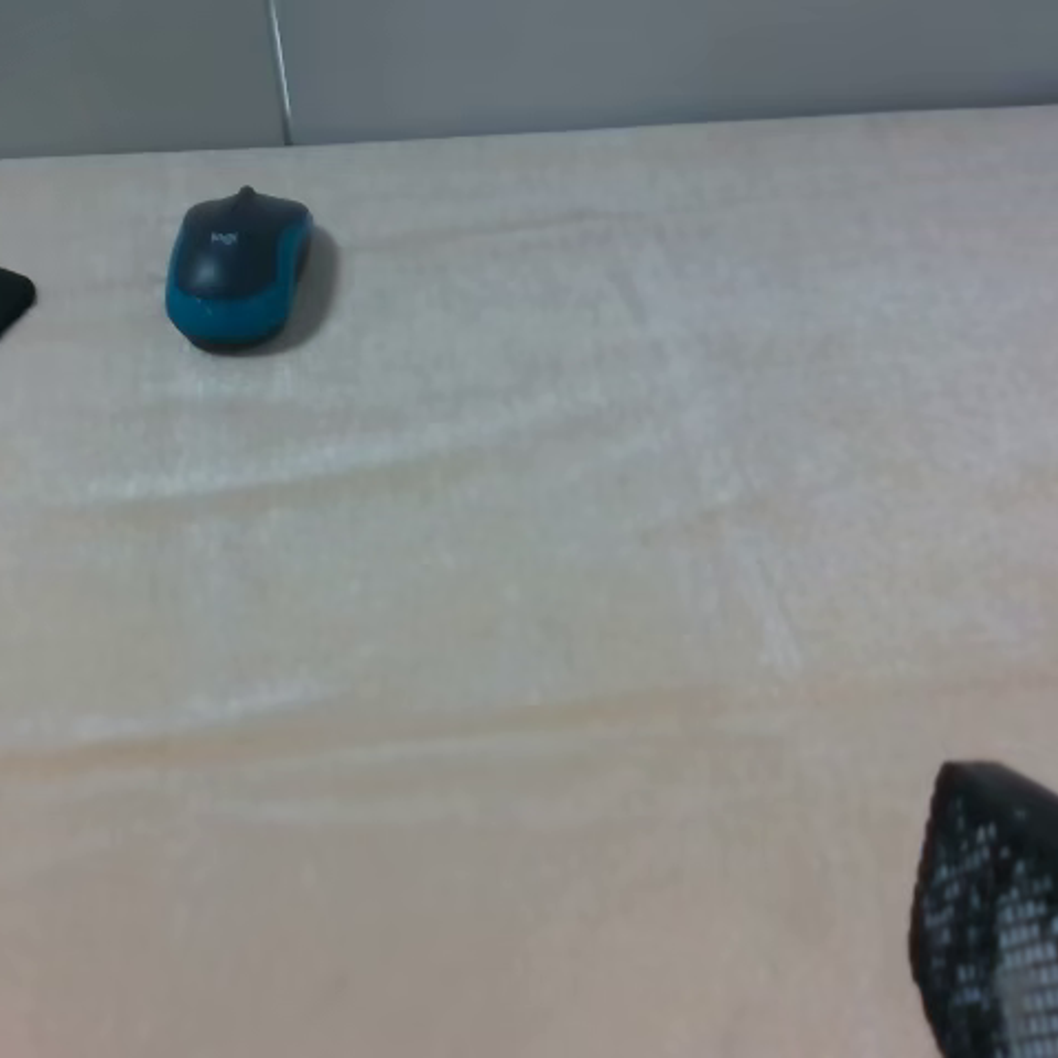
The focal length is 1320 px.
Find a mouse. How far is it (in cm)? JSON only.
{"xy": [245, 243], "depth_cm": 55.2}
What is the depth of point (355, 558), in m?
0.48
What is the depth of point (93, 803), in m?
0.42
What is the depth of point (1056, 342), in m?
0.53
